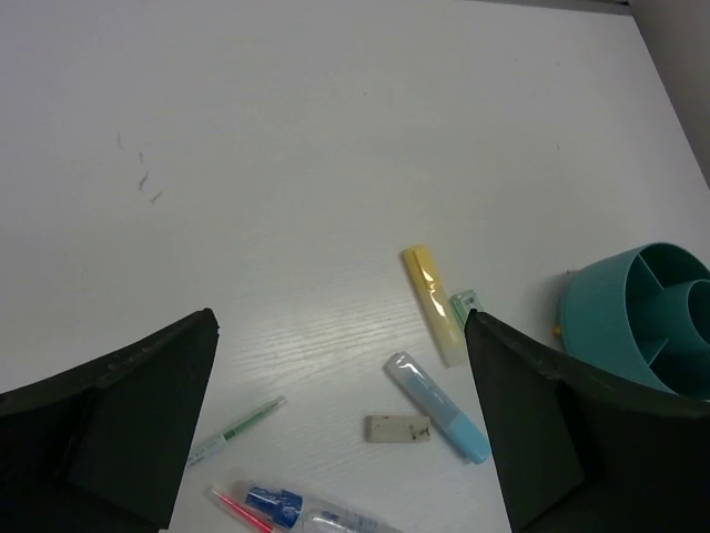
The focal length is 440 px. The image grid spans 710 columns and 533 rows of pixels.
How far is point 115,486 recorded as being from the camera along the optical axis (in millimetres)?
89

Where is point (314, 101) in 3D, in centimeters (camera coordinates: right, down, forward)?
(-4.4, -16.3, 42.9)

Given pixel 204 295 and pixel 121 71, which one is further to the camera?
pixel 121 71

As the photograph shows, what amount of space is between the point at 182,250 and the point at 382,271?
17.4 cm

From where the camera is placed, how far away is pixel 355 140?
0.43 meters

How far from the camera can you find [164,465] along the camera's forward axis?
11.1 centimetres

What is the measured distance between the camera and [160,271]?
1.104 feet

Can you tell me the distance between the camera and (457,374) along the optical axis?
0.40 meters

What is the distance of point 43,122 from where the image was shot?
0.34 meters

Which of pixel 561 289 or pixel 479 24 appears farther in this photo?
pixel 479 24

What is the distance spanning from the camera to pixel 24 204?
0.32 m

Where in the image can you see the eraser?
(397, 429)

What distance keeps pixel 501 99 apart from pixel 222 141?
34.0 cm

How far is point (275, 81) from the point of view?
420 millimetres

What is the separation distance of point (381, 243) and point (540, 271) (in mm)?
190

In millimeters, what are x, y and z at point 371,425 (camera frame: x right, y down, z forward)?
(10, 130, 354)

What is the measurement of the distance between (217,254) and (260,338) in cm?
7.6
